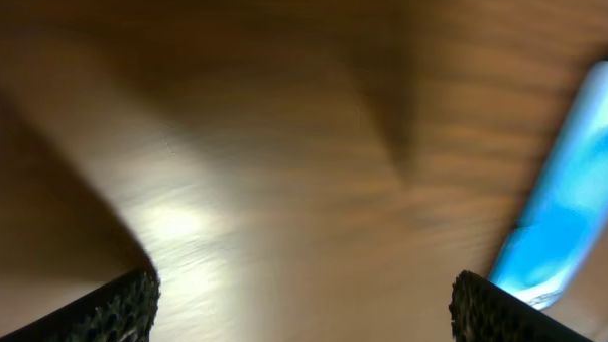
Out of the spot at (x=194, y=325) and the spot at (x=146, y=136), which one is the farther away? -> the spot at (x=194, y=325)
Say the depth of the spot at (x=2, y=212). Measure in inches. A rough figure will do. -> Roughly 3 in from the viewpoint.
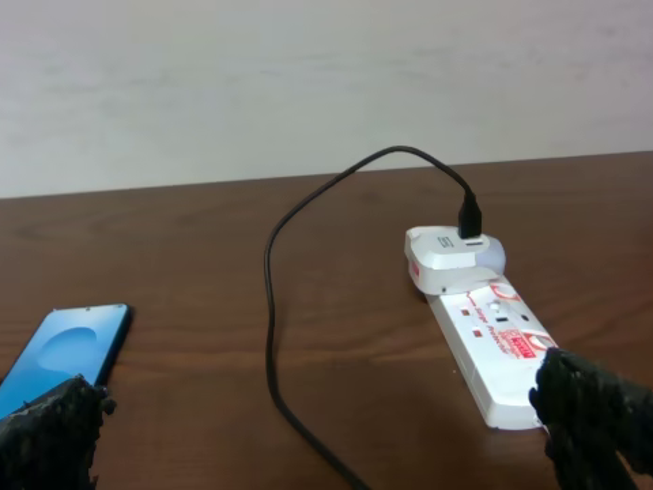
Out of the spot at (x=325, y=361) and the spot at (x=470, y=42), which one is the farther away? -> the spot at (x=470, y=42)
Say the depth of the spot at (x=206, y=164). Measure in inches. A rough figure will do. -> Roughly 23 in from the viewpoint.
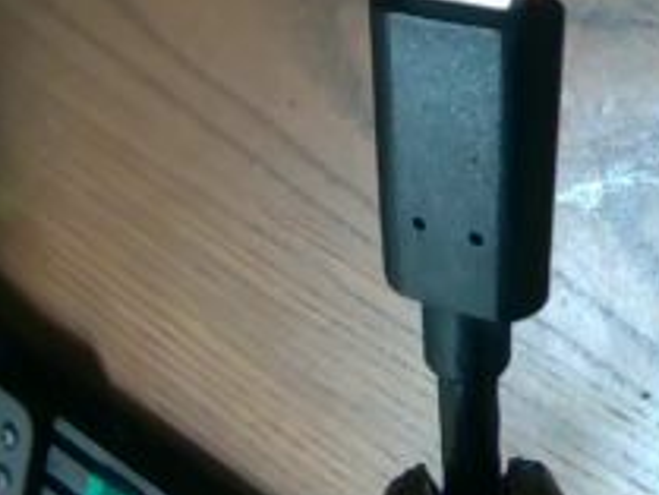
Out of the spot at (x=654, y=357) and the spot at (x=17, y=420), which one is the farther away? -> the spot at (x=17, y=420)
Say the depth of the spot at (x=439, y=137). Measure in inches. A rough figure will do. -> Roughly 3 in from the viewpoint.
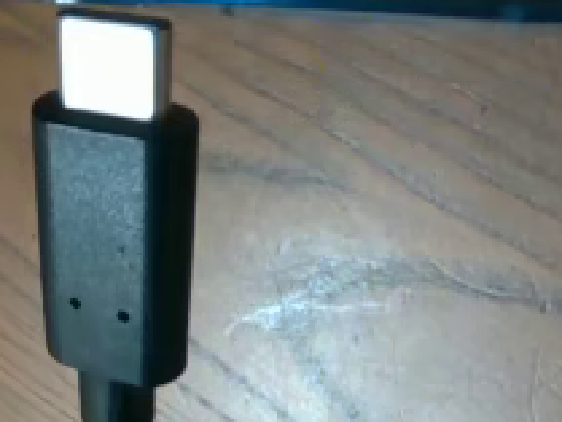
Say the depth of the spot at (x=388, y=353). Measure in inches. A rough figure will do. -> Roughly 10 in from the viewpoint.
